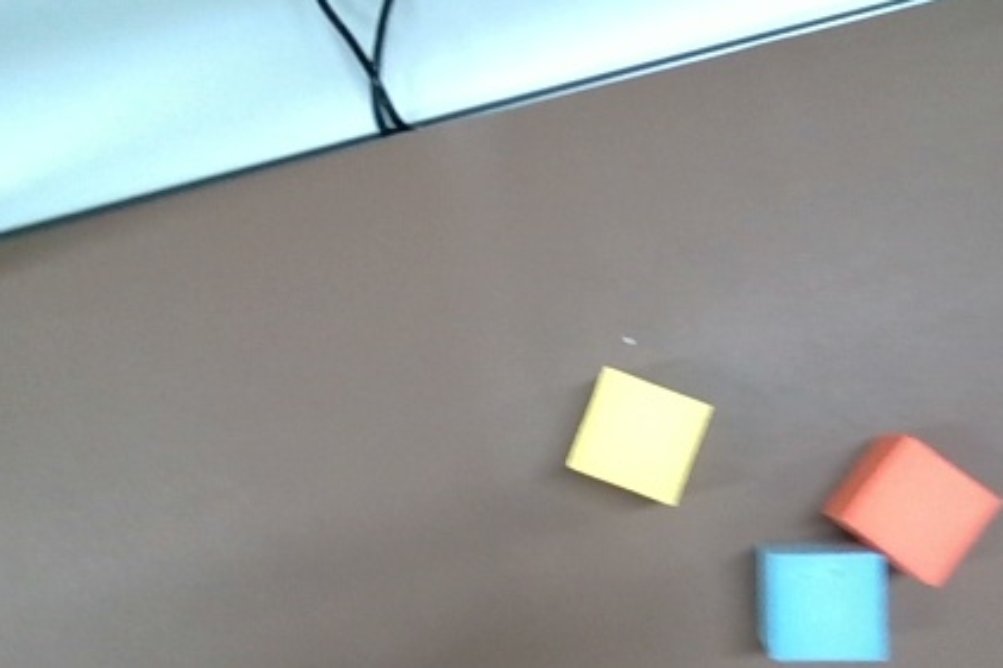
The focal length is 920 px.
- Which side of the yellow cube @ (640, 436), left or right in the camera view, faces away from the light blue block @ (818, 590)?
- left
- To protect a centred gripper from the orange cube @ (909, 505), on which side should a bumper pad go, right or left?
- right
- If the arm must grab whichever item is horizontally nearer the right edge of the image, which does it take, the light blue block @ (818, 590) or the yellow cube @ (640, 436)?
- the light blue block
